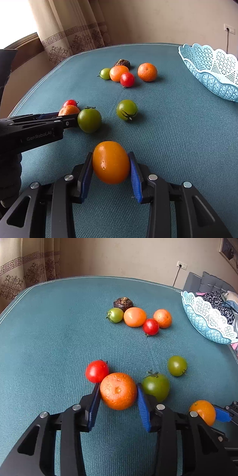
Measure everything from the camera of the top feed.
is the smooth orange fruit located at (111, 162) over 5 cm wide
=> no
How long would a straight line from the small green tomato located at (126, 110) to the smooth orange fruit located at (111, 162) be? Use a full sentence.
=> The small green tomato located at (126, 110) and the smooth orange fruit located at (111, 162) sit about 7.8 cm from each other.
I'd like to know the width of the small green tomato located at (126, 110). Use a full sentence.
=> The span of the small green tomato located at (126, 110) from edge to edge is 2.9 cm.
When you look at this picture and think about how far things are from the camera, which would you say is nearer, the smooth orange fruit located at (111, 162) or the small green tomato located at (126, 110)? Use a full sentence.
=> Of the smooth orange fruit located at (111, 162) and the small green tomato located at (126, 110), the shallower in depth is the smooth orange fruit.
